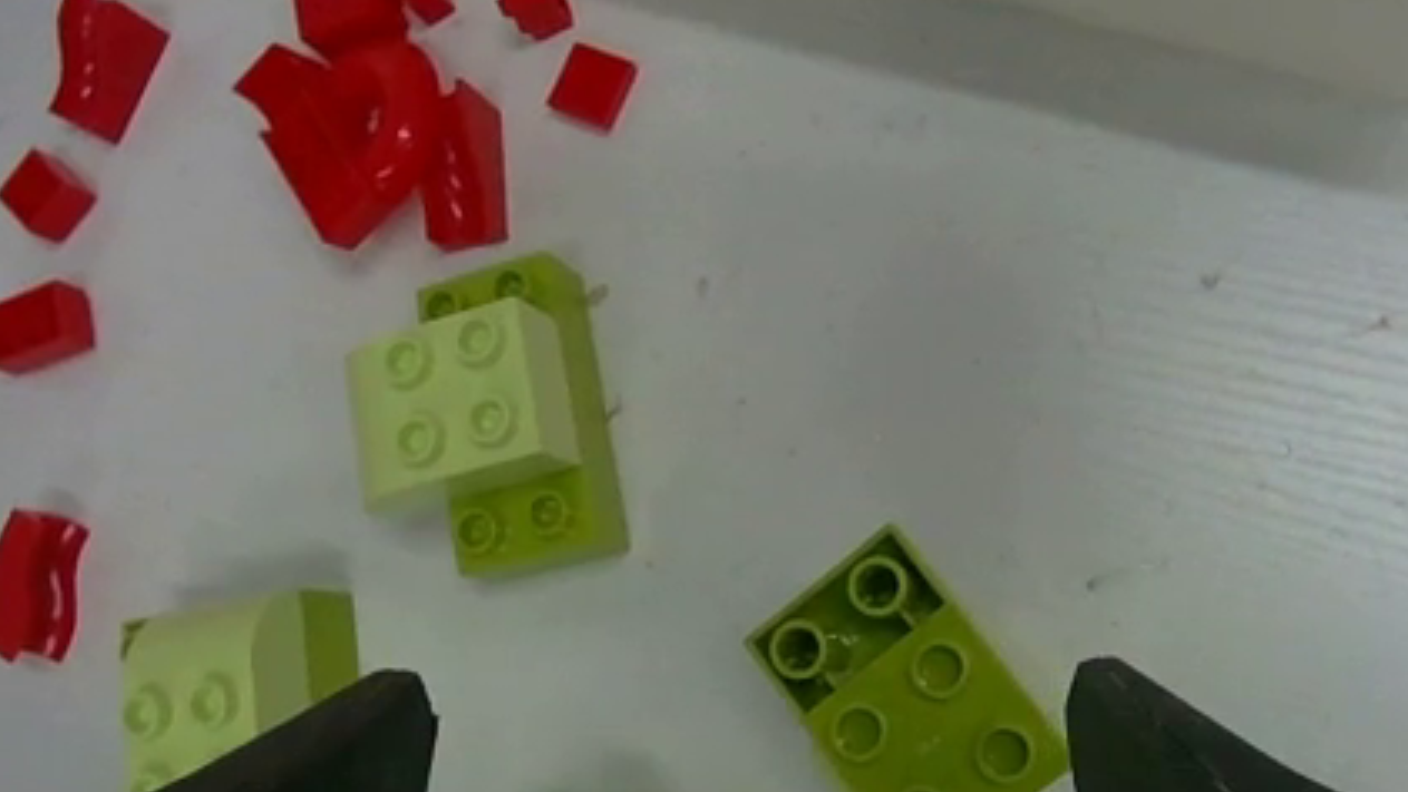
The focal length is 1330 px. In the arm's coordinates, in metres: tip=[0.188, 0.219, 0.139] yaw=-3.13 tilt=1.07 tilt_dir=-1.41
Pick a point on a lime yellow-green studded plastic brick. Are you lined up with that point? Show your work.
Lime yellow-green studded plastic brick: pixel (924, 726)
Where the gripper would land if lowered vertically: (866, 707)
Gap right in the image ≈ 0.009 m
Gap up in the image ≈ -0.003 m
Image right, in the arm's axes = (cos(yaw), sin(yaw)) = (cos(-3.13), sin(-3.13)) = (-1.000, -0.012)
Image up, in the arm's axes = (-sin(yaw), cos(yaw)) = (0.012, -1.000)
Move = gap right * image right + gap up * image up = 0.009 * (-1.000, -0.012) + (-0.003) * (0.012, -1.000) = (-0.009, 0.003) m
Target = tip + move = (0.188, 0.219) + (-0.009, 0.003) = (0.179, 0.222) m
Length of the move = sqrt((-0.009)^2 + 0.003^2) = 0.009 m
Lined up (within 0.02 m)? 0.009 < 0.02, so yes
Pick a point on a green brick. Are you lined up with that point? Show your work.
Green brick: pixel (513, 529)
Where the gripper would land if lowered vertically: (866, 707)
Gap right in the image ≈ -0.081 m
Gap up in the image ≈ 0.039 m
Image right, in the arm's axes = (cos(yaw), sin(yaw)) = (cos(-3.13), sin(-3.13)) = (-1.000, -0.012)
Image up, in the arm's axes = (-sin(yaw), cos(yaw)) = (0.012, -1.000)
Move = gap right * image right + gap up * image up = -0.081 * (-1.000, -0.012) + 0.039 * (0.012, -1.000) = (0.081, -0.038) m
Target = tip + move = (0.188, 0.219) + (0.081, -0.038) = (0.269, 0.181) m
Length of the move = sqrt(0.081^2 + (-0.038)^2) = 0.089 m
Lined up (within 0.02 m)? 0.089 >= 0.02, so no
